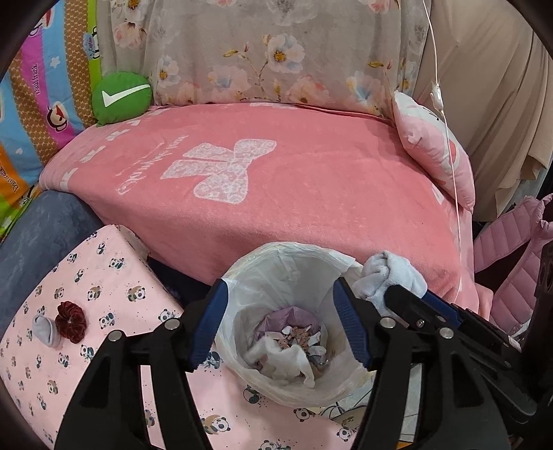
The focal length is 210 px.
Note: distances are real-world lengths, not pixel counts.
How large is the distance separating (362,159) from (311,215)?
26.4 centimetres

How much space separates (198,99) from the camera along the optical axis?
84.1 cm

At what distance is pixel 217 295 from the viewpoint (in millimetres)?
107

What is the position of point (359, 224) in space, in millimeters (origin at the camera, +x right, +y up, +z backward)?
(136, 4, -354)

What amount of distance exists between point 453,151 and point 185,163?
2.409ft

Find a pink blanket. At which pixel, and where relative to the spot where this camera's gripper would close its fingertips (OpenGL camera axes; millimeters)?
(277,194), offset (-8, 96, -263)

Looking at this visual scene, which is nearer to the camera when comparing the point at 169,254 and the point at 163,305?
the point at 163,305

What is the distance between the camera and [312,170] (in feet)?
1.491

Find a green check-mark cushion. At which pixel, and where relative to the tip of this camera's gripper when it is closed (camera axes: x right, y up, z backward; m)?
[121, 97], offset (-0.796, 0.677, -0.549)

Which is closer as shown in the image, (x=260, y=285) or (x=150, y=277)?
(x=150, y=277)

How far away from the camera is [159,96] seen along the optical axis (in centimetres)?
82.2

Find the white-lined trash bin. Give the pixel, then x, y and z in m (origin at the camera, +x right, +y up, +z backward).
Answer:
(277, 263), at (-0.007, -0.062, -0.359)

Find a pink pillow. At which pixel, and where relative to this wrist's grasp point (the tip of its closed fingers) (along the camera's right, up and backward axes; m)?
[431, 155], offset (0.410, 0.228, -0.320)

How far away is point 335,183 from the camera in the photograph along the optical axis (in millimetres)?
427

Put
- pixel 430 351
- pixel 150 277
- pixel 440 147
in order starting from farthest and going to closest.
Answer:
pixel 440 147 → pixel 150 277 → pixel 430 351

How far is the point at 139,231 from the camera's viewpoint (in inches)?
16.77

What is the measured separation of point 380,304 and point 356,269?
0.617 feet

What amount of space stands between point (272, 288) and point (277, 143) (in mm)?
368

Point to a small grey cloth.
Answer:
(45, 328)

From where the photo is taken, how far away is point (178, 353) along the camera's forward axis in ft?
0.210

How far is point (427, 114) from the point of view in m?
0.490

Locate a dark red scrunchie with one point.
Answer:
(71, 320)

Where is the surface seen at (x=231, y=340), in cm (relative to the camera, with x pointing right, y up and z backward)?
(-6.5, -14.7, -24.4)
